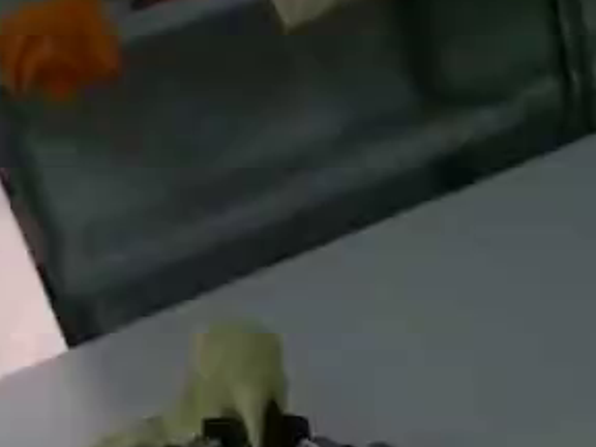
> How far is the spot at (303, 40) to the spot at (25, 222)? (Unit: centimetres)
It's about 83.2 centimetres.
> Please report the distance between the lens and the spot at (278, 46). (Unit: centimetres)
Looks like 154.0 centimetres.
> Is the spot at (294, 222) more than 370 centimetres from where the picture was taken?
No
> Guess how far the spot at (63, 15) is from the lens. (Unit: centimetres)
It's roughly 102.6 centimetres from the lens.
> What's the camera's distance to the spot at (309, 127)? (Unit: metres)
Its depth is about 1.593 metres.
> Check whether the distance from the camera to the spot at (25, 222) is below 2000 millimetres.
Yes
